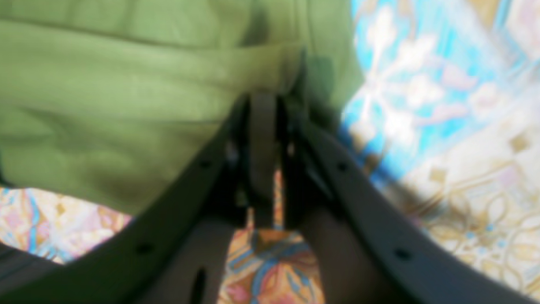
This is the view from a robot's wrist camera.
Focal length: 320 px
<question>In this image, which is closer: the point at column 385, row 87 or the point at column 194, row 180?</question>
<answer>the point at column 194, row 180</answer>
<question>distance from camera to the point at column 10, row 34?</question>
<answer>6.7 inches</answer>
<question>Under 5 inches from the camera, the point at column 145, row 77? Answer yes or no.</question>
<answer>no</answer>
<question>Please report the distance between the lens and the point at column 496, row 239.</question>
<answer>5.8 inches</answer>
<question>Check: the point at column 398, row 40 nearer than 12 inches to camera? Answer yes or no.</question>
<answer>yes</answer>
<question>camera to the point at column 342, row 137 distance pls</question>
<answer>6.1 inches</answer>
